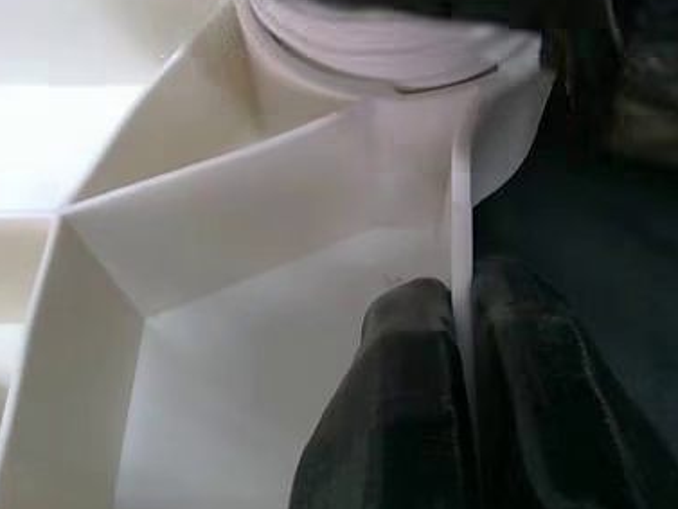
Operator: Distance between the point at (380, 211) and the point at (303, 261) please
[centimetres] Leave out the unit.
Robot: 1.7
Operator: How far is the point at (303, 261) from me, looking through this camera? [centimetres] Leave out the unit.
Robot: 13.2
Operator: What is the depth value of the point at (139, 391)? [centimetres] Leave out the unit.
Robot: 12.4
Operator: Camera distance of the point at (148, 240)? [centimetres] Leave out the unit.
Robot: 11.7
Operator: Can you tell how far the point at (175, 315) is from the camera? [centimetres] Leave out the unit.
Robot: 13.0
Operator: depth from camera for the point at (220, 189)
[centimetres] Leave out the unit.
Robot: 11.4
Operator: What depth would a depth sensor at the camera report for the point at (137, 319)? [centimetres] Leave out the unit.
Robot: 12.9
